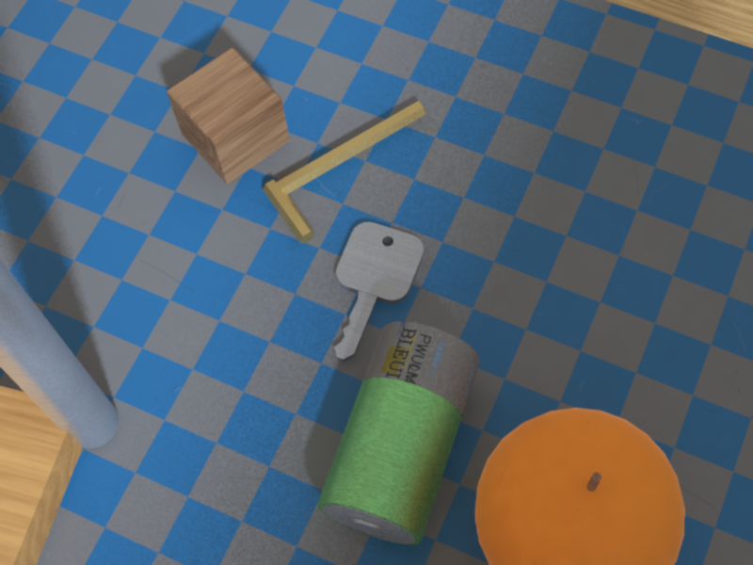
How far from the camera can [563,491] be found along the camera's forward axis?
298mm

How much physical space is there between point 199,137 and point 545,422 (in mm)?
163

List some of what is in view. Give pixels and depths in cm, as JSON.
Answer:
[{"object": "block", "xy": [230, 115], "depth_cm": 38.4}, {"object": "battery", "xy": [400, 433], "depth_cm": 32.9}]

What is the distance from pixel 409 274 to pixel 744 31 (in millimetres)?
1152

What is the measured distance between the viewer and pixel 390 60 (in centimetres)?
42.6

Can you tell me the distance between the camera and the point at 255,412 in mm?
368

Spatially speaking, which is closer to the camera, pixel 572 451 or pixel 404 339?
pixel 572 451

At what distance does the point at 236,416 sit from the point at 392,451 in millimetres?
65

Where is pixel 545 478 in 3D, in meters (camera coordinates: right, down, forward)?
(0.046, 0.053, 0.301)

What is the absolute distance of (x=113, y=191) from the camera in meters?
0.41

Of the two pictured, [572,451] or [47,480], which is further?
[47,480]

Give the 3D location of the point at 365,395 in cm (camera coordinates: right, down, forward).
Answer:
(-0.3, 3.4, 34.1)

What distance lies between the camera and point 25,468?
343 mm

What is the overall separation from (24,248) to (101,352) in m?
0.05

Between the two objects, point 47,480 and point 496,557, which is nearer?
point 496,557

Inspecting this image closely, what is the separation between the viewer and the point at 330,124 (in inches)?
16.34

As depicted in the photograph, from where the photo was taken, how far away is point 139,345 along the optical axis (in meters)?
0.38

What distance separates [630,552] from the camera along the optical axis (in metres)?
0.29
